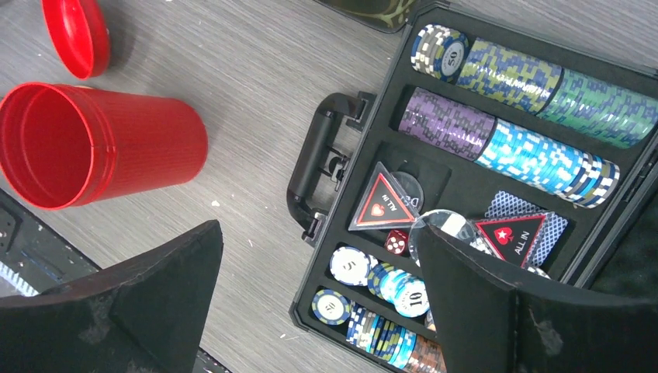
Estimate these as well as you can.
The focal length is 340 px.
The picture puts the open black poker-chip case at (309, 163) at a depth of 35 centimeters.
Seen from the camera, the spot at (342, 114) lies at a depth of 32 centimeters.
The distance between the lens and the spot at (235, 101) is 38 centimeters.
Of the spot at (150, 219) and the spot at (552, 248), the one sitting further away is the spot at (150, 219).
The spot at (589, 268) sits 27 centimeters from the camera.
Relative to the spot at (113, 355), the spot at (334, 113) is further back by 26 centimeters.
As the crow flies, the open black poker-chip case at (309, 163) to the spot at (113, 355) is 29 centimeters.
